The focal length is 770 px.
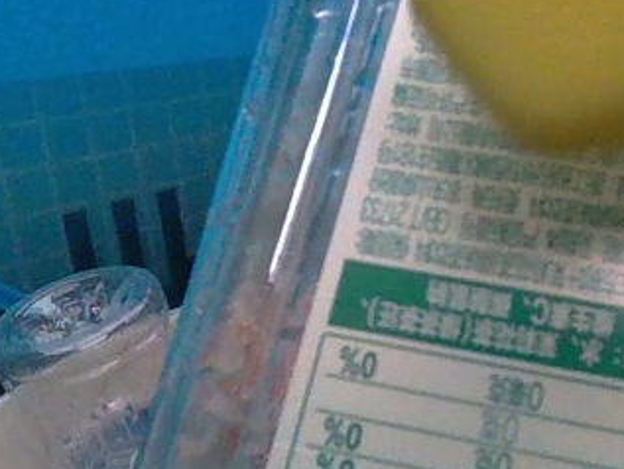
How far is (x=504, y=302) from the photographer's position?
0.064 metres

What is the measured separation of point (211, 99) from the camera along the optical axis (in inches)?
28.33

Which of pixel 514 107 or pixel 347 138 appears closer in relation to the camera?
pixel 514 107

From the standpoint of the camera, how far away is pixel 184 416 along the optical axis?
0.218ft

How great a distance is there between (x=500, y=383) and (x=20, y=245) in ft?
1.989

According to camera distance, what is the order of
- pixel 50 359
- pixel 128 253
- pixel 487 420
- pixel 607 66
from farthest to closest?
pixel 128 253
pixel 50 359
pixel 487 420
pixel 607 66

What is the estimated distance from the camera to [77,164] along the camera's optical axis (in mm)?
642

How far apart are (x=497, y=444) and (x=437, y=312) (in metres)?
0.012

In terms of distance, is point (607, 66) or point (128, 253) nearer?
point (607, 66)

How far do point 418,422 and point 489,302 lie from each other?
12mm

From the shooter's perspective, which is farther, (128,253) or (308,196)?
(128,253)

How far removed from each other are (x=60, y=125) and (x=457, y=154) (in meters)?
0.602

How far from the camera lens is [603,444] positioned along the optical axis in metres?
0.058

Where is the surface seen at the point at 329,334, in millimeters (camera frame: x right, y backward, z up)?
(2, -66, -9)

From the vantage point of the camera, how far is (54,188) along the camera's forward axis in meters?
0.632

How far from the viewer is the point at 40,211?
0.627 m

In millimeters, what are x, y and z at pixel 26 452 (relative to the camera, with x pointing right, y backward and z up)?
(-106, -299, -82)

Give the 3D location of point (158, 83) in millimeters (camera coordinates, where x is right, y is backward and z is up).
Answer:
(-129, -682, 129)

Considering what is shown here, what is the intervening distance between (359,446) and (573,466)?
1.7 centimetres

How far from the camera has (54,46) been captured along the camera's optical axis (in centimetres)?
61.8

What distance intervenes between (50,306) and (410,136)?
25.2cm

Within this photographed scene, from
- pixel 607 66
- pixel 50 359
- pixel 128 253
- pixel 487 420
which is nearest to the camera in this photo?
pixel 607 66

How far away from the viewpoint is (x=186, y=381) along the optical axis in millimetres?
67
